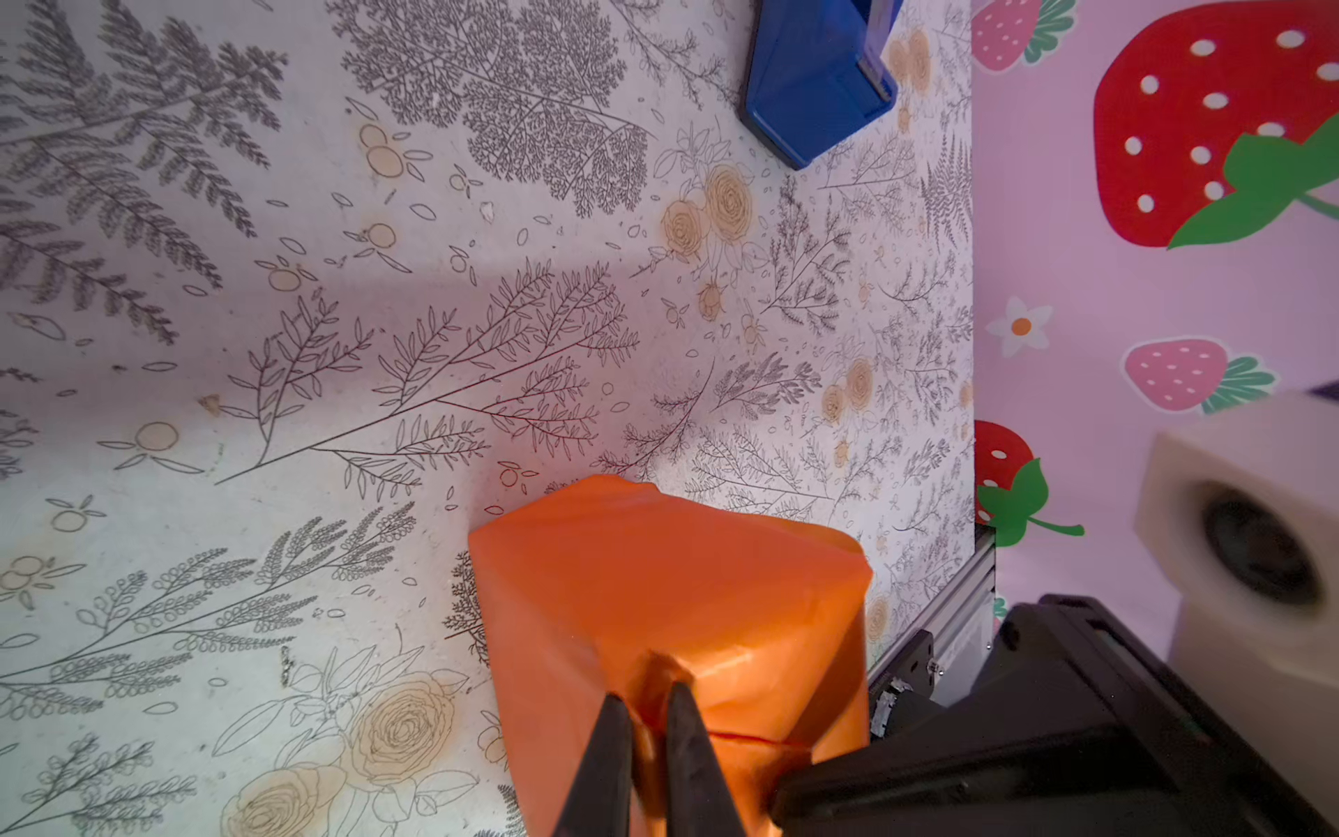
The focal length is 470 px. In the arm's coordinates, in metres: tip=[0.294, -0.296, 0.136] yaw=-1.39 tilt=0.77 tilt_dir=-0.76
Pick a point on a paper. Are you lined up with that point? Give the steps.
Paper: pixel (668, 581)
Spot straight below the gripper: (572, 637)
Offset right in the picture ~ 0.022 m
Offset up in the picture ~ 0.012 m
Picture right, in the arm's axes = (cos(yaw), sin(yaw)) = (cos(-1.39), sin(-1.39)) = (0.180, -0.984)
Picture up, in the arm's axes = (-sin(yaw), cos(yaw)) = (0.984, 0.180)
Move = offset right * picture right + offset up * picture up = 0.022 * (0.180, -0.984) + 0.012 * (0.984, 0.180) = (0.016, -0.019) m
New position = tip + move = (0.294, -0.296) + (0.016, -0.019) = (0.310, -0.315) m
Length of the move = sqrt(0.016**2 + (-0.019)**2) = 0.025 m
Lined up (within 0.02 m)? 0.025 >= 0.02, so no
